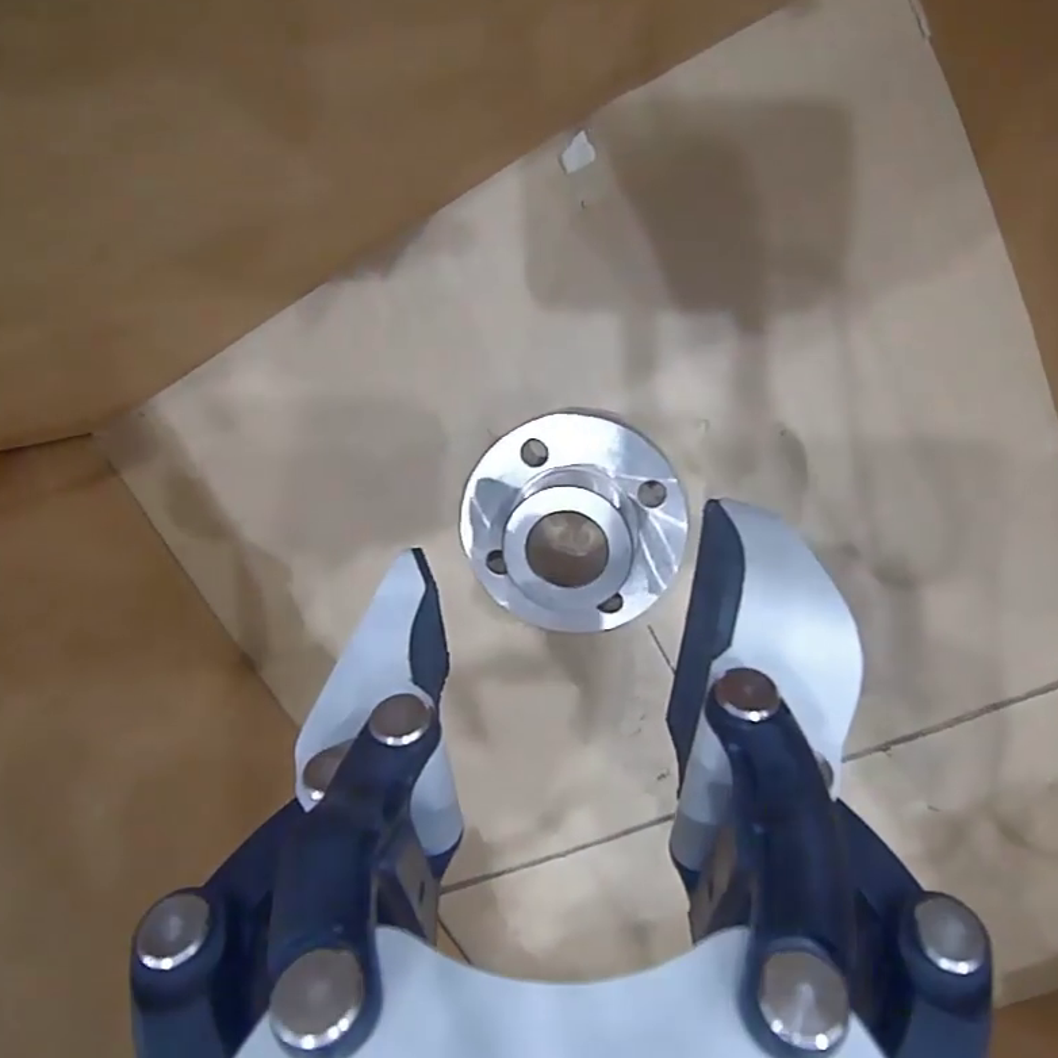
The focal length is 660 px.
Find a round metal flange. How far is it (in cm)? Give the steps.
Location: (570, 540)
Edge pixels: (496, 444), (654, 601)
Size in the image = √((654 - 496)² + (601 - 444)²) = 223 px
Physical size ≈ 5.7 cm
Depth = focal length × physical size / size in the image = 660 × 5.7 / 223 = 16.9 cm
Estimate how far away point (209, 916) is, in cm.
6.7
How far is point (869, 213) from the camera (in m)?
0.143
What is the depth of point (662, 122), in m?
0.141
